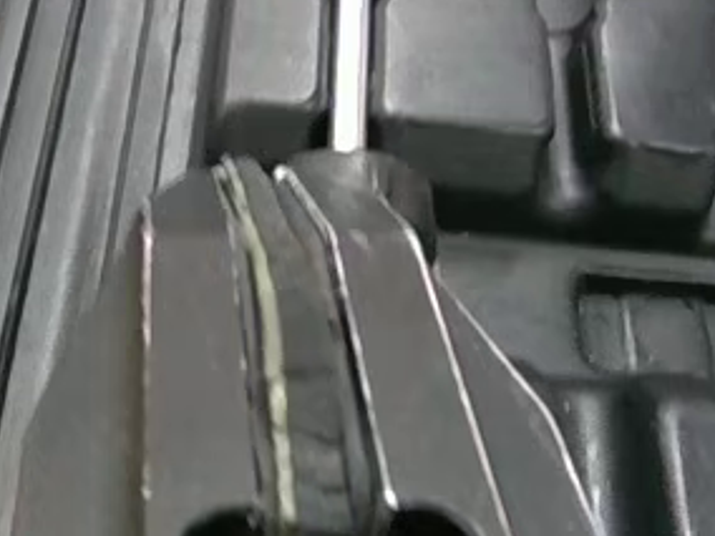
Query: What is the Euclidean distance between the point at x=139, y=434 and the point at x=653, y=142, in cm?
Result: Around 8.2 cm
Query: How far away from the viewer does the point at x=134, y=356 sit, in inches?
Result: Around 2.6 in
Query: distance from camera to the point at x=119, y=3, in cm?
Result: Around 11.3 cm
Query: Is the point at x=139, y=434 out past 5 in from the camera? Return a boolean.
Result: False
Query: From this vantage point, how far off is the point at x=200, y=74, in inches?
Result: Around 4.4 in
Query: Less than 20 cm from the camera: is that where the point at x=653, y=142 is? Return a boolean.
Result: True
